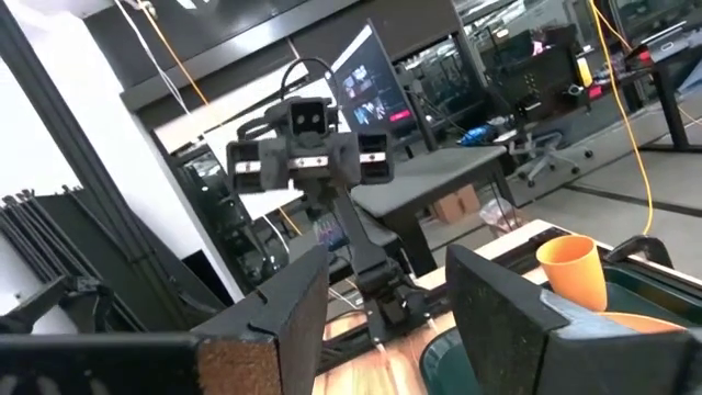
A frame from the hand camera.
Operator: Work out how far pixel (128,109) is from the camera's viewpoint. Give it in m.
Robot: 3.233 m.
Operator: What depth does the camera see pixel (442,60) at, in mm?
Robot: 3602 mm.
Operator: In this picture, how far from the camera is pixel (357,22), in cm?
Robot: 341.4 cm.
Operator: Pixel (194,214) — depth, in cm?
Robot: 349.9 cm.
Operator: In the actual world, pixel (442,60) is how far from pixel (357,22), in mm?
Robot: 937 mm.
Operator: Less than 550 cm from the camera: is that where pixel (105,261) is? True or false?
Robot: True.
